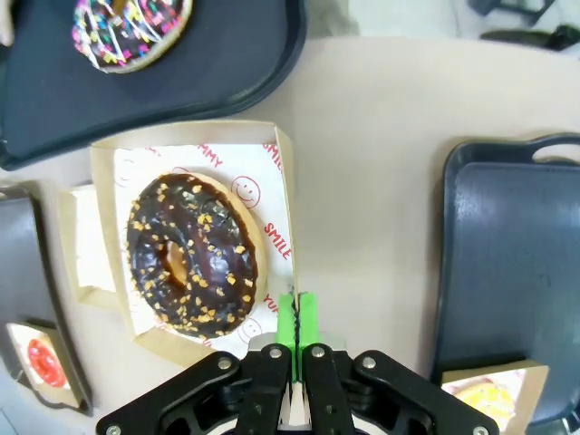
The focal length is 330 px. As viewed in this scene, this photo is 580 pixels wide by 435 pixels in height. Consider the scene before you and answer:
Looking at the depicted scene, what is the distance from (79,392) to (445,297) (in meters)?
0.539

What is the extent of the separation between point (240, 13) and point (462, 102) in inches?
8.99

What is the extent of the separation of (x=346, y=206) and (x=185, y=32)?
241 mm

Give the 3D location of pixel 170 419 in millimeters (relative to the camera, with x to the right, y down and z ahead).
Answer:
(-33, 53, 74)

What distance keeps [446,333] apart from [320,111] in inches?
9.91

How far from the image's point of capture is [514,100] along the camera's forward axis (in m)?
0.247

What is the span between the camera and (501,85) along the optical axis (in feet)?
0.812

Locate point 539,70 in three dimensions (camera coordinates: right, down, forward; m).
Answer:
(0.250, -0.155, 0.235)

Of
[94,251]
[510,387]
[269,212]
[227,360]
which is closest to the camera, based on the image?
[227,360]

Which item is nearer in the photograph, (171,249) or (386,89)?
(171,249)

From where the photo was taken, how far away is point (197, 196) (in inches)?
5.86

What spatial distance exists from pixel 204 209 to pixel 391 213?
194 millimetres

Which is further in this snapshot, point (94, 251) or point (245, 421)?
point (94, 251)

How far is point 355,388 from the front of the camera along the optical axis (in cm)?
9.3

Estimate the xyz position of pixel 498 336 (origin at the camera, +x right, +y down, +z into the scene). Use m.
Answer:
(0.222, 0.119, 0.288)

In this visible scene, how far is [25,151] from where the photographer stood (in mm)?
355

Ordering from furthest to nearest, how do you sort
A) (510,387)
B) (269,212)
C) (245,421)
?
(510,387), (269,212), (245,421)

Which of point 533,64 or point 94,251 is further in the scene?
point 94,251

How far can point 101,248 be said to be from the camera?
356 mm

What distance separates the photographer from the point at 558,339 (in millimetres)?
275

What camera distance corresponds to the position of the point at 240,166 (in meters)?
0.153

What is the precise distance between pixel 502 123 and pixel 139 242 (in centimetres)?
31.3

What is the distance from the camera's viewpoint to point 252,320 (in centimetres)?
17.3
